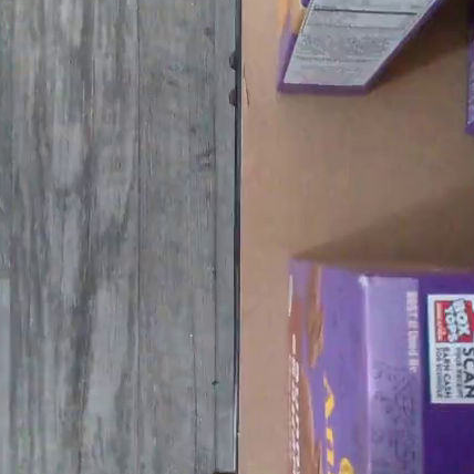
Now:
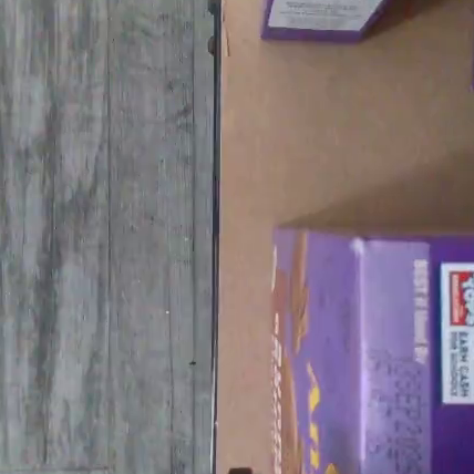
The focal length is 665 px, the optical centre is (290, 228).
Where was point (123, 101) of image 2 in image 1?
[152, 144]
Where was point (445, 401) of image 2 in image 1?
[433, 401]
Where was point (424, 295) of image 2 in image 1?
[415, 318]
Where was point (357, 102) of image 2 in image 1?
[363, 146]
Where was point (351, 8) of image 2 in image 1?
[356, 69]
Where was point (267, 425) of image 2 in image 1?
[285, 437]
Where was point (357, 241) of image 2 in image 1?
[362, 277]
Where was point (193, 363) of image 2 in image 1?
[215, 383]
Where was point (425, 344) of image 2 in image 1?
[417, 357]
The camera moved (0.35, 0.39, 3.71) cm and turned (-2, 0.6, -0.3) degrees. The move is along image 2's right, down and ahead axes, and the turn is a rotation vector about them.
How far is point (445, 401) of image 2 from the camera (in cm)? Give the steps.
Match in image 1: (433, 401)
Lens distortion: small
With the camera's turn undone = (433, 401) rotated by (2, -0.6, 0.3) degrees = (424, 377)
Shift in y = 377 − 401 = -24 px
Pixels from centre = 377 − 228 = 149 px
Depth = (focal length × move down − pixels from centre × move ahead) ÷ shift = (665 × 0.39 − 149 × 3.71) ÷ (-24) = (259.35 − 552.79) ÷ (-24) = -293.44 ÷ (-24) = 12.2 cm
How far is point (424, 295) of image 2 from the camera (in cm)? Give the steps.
Match in image 1: (415, 318)
Lens distortion: small
With the camera's turn undone = (415, 318) rotated by (2, -0.6, 0.3) degrees = (407, 295)
Shift in x = 407 − 424 = -17 px
Pixels from centre = 407 − 290 = 117 px
Depth = (focal length × move right − pixels from centre × move ahead) ÷ shift = (665 × 0.35 − 117 × 3.71) ÷ (-17) = (232.75 − 434.07) ÷ (-17) = -201.32 ÷ (-17) = 11.8 cm
